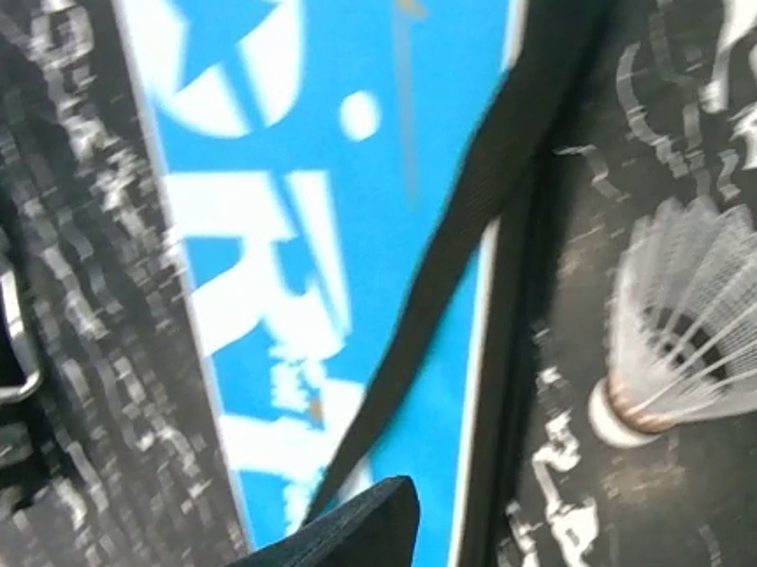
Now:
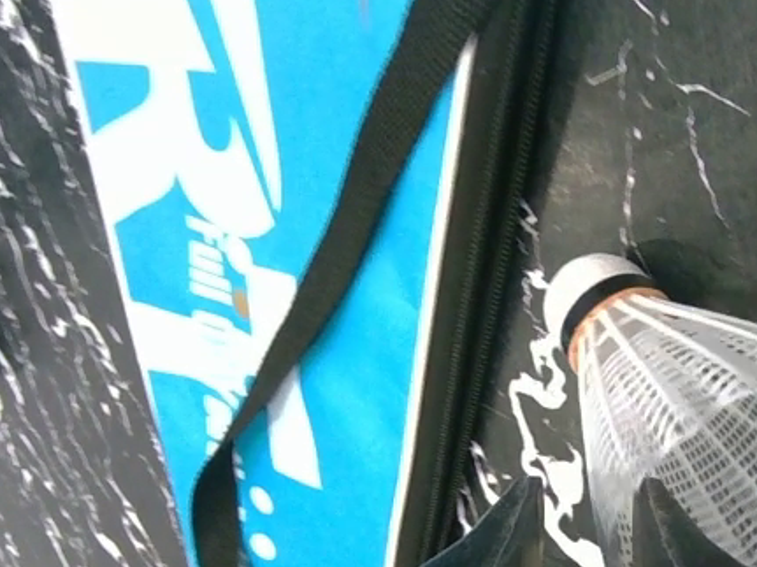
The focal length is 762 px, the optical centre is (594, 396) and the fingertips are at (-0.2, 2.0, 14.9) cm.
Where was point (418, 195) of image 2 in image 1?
[459, 324]
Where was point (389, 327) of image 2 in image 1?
[439, 420]
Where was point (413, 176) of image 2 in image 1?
[455, 310]
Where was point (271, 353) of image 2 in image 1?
[342, 448]
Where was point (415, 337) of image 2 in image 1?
[461, 426]
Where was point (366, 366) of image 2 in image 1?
[422, 450]
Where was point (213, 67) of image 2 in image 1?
[294, 237]
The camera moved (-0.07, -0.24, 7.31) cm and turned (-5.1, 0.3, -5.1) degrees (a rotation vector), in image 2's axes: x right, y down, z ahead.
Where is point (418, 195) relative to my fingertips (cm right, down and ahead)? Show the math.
In image 1: (459, 324)
Lens distortion: small
With the camera's turn undone = (459, 324) rotated by (5.1, -0.3, 5.1) degrees = (463, 243)
Parallax in y = 243 - 195 = 48 px
Pixels from centre = 243 - 396 = -153 px
Depth = (focal length · move down - pixels from centre · move ahead) / parallax = (762 · (-0.24) - (-153) · 7.31) / 48 = (-182.88 - (-1118.43)) / 48 = 935.55 / 48 = 19.5 cm
Right of the camera = (x - centre x) · depth / focal length = (418 - 594) · 19.5 / 762 = -4.5 cm
Down from the camera = (y - centre y) · depth / focal length = (195 - 396) · 19.5 / 762 = -5.1 cm
From the fingertips = (right, down, depth) - fingertips = (-4.5, -5.1, 19.5) - (-0.2, 2.0, 14.9) = (-4.3, -7.1, 4.6) cm
If I closed now, would that point be between the fingertips? no
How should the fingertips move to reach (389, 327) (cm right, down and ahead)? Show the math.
In image 1: (439, 420)
Lens distortion: small
With the camera's turn undone = (439, 420) rotated by (5.1, -0.3, 5.1) degrees = (436, 338)
Parallax in x = 436 - 389 = 47 px
Pixels from centre = 436 - 594 = -158 px
Depth = (focal length · move right - pixels from centre · move ahead) / parallax = (762 · (-0.07) - (-158) · 7.31) / 47 = (-53.34 - (-1154.98)) / 47 = 1101.64 / 47 = 23.4 cm
Right of the camera = (x - centre x) · depth / focal length = (389 - 594) · 23.4 / 762 = -6.3 cm
Down from the camera = (y - centre y) · depth / focal length = (327 - 396) · 23.4 / 762 = -2.1 cm
From the fingertips = (right, down, depth) - fingertips = (-6.3, -2.1, 23.4) - (-0.2, 2.0, 14.9) = (-6.1, -4.1, 8.5) cm
If I closed now, would that point be between the fingertips? no
